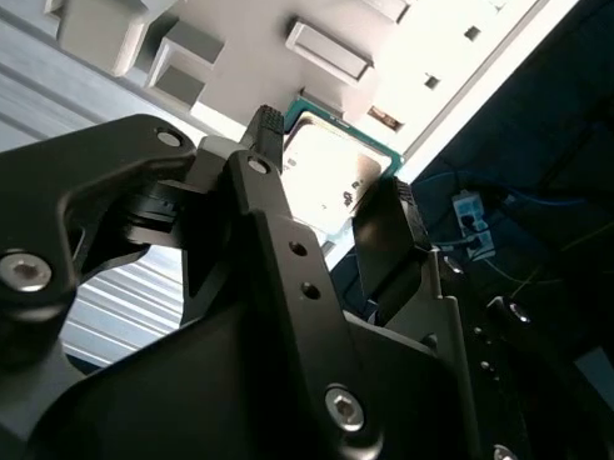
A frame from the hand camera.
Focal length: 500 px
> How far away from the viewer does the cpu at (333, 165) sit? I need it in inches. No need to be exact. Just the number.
6
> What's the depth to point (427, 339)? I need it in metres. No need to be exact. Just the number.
0.11
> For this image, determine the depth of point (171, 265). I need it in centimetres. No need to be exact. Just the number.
46
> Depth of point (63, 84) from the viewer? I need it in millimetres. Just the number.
357
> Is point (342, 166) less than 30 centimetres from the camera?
yes
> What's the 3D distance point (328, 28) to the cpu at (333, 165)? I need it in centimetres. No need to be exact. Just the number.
20
